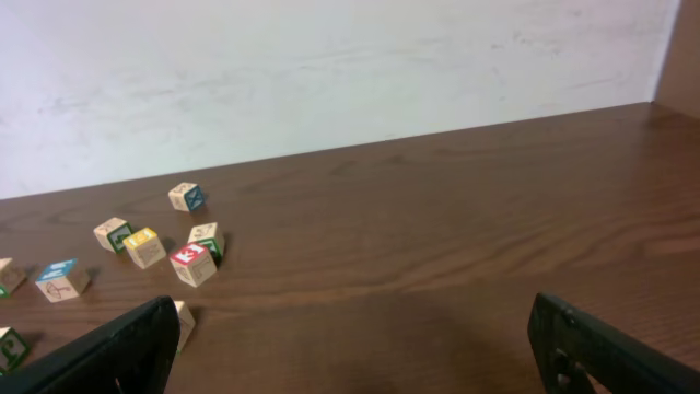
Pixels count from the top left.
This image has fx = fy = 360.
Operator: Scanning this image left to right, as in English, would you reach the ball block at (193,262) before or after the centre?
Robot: Before.
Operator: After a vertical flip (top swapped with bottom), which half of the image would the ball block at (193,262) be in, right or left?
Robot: Left.
